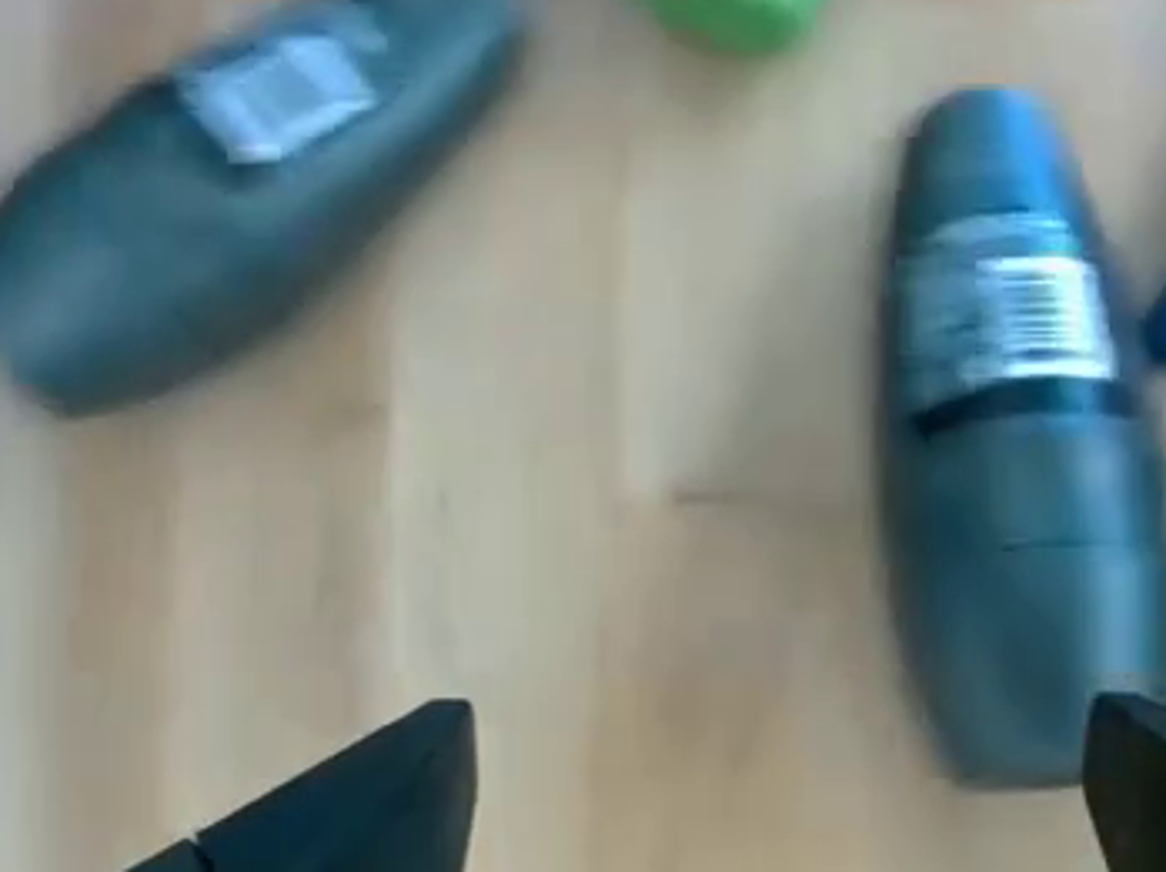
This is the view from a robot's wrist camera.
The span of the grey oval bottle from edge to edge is 4.1 cm.
